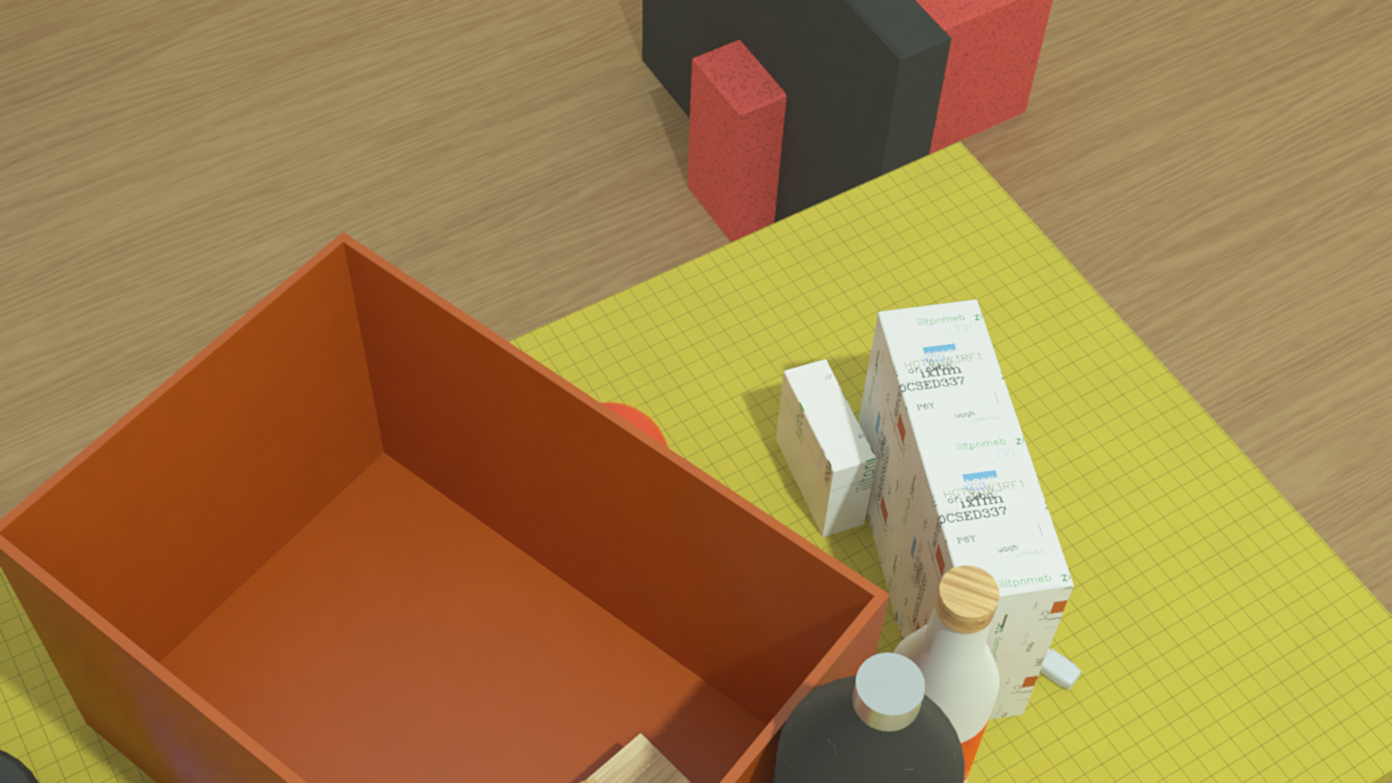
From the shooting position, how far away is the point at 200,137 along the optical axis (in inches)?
104.19

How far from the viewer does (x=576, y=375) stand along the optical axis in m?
1.28

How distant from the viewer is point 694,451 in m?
1.25

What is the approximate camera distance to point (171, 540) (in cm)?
107.9

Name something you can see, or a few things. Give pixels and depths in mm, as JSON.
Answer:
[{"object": "box", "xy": [824, 447], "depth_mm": 1157}]

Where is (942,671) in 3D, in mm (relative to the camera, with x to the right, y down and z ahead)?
(128, 145, 963)

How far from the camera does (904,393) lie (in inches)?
42.61

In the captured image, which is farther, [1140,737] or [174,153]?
[174,153]

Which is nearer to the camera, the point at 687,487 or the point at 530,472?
the point at 687,487

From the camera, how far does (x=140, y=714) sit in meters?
0.99

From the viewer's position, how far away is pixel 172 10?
9.171 feet

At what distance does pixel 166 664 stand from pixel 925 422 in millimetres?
487

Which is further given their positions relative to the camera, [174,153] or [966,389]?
[174,153]

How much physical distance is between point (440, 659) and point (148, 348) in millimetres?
1412

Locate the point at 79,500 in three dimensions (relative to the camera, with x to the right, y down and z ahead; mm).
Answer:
(-327, 58, 984)

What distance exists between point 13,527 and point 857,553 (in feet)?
1.71

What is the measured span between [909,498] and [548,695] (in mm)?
252

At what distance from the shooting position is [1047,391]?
1.29 metres
